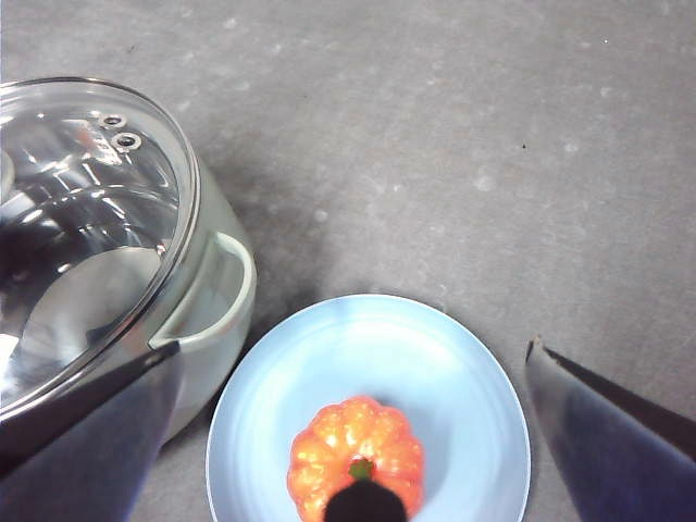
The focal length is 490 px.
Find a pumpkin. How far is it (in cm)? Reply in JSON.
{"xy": [355, 439], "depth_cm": 27.4}
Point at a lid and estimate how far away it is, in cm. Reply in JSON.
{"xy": [88, 216], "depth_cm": 37.9}
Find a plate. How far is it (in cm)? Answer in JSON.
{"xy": [359, 348], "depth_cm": 35.9}
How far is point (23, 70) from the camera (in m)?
0.563
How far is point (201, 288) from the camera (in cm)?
26.9
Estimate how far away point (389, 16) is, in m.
0.558
